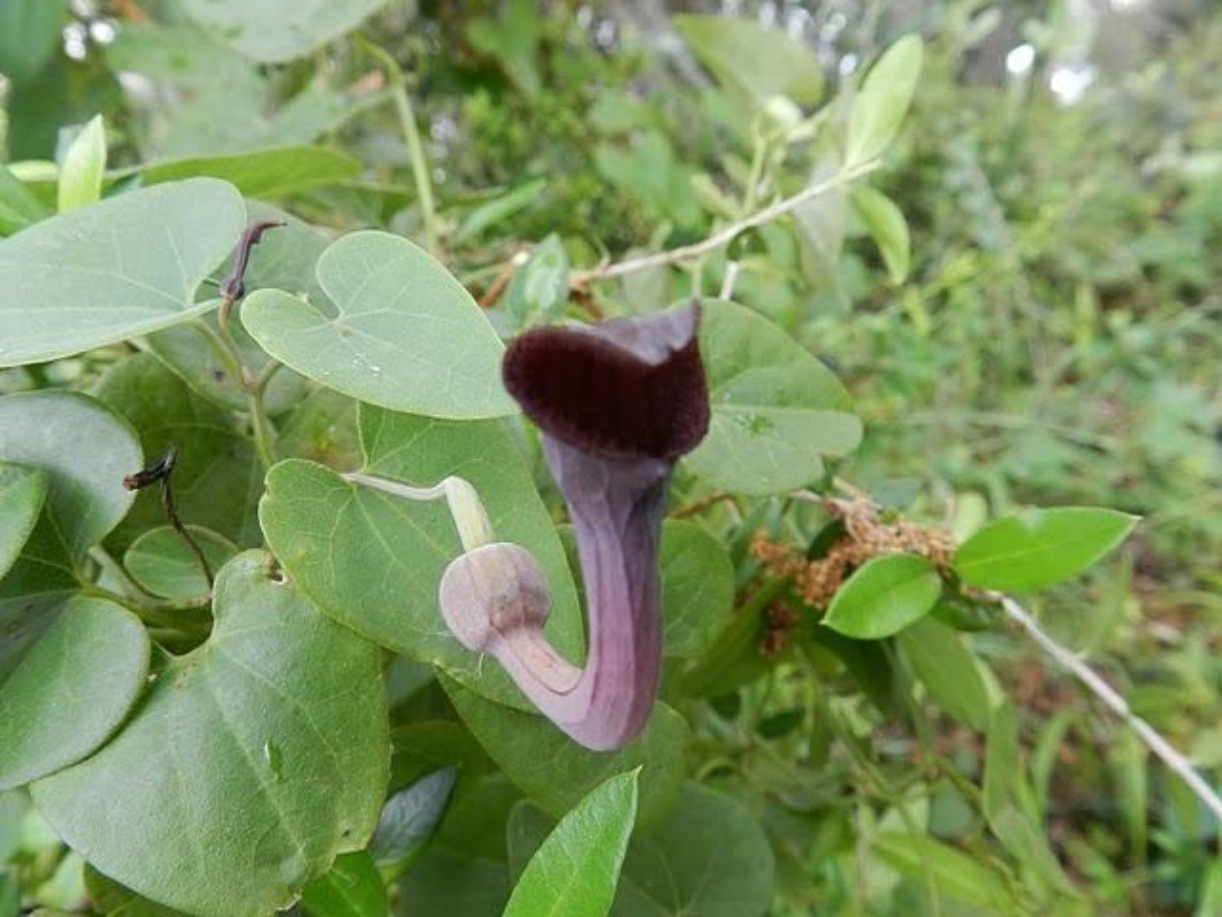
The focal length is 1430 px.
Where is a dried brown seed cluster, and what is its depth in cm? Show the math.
Position in the image: (850, 551)
Opposite edges: (764, 568), (948, 533)
Apparent size = sqrt((948 - 764)^2 + (568 - 533)^2) = 187 px
Actual size: about 2.4 cm
Distance = focal length * actual size / apparent size = 1430 * 2.4 / 187 = 18.4 cm
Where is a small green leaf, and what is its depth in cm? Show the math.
Position in the image: (413, 539)
Opposite edges: (268, 482), (577, 604)
Apparent size = sqrt((577 - 268)^2 + (604 - 482)^2) = 332 px
Actual size: about 3.3 cm
Distance = focal length * actual size / apparent size = 1430 * 3.3 / 332 = 14.2 cm
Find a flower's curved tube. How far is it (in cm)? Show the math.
Position in the image: (613, 516)
Opposite edges: (556, 723), (629, 321)
Apparent size = sqrt((629 - 556)^2 + (723 - 321)^2) = 409 px
Actual size: about 3.5 cm
Distance = focal length * actual size / apparent size = 1430 * 3.5 / 409 = 12.2 cm
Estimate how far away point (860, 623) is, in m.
0.166
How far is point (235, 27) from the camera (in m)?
0.233
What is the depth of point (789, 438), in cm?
17.2
